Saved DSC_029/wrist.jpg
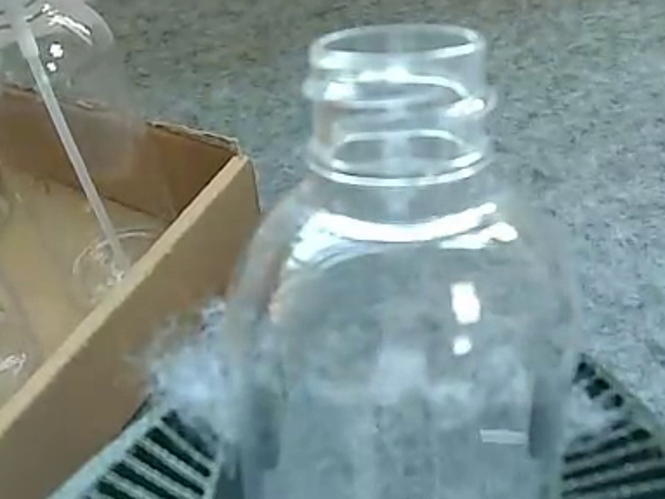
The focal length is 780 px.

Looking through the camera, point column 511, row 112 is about 30 centimetres away.
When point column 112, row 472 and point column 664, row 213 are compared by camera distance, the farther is point column 664, row 213.
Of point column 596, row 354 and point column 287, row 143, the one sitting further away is point column 287, row 143.
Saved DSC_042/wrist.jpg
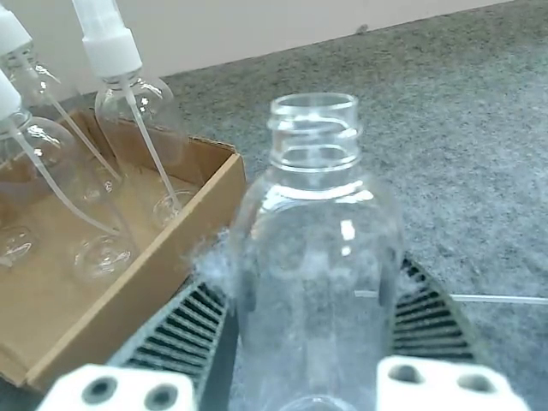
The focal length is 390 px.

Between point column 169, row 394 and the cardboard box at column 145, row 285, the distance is 12 centimetres.
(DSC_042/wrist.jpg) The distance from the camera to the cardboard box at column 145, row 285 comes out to 19 centimetres.
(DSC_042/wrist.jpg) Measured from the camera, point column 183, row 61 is 40 centimetres away.
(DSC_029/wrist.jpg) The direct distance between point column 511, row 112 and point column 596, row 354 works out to 12 centimetres.
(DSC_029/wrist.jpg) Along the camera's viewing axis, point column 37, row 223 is 28 centimetres out.
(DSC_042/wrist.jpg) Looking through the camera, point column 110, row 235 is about 25 centimetres away.
